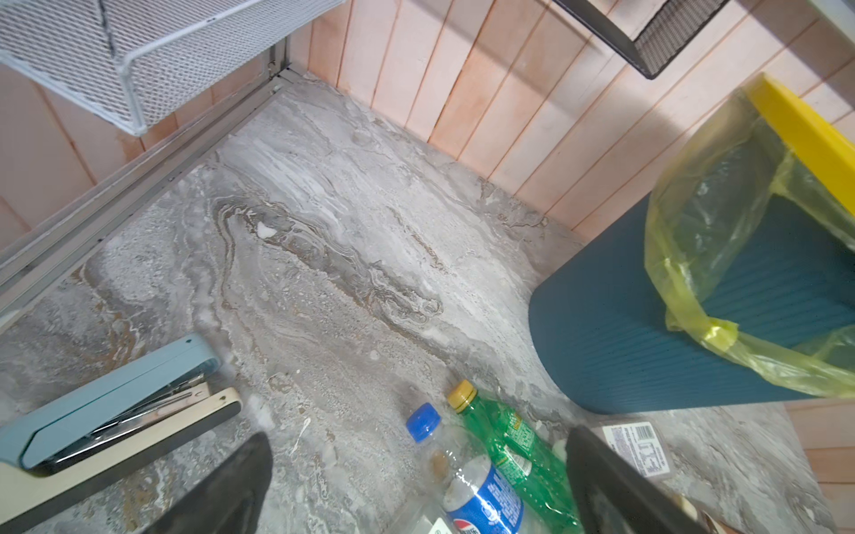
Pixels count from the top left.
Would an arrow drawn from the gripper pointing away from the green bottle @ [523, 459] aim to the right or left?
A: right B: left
B
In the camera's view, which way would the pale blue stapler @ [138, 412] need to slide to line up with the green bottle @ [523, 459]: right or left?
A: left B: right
B
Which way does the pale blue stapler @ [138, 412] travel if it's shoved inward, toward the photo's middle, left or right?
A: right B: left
A
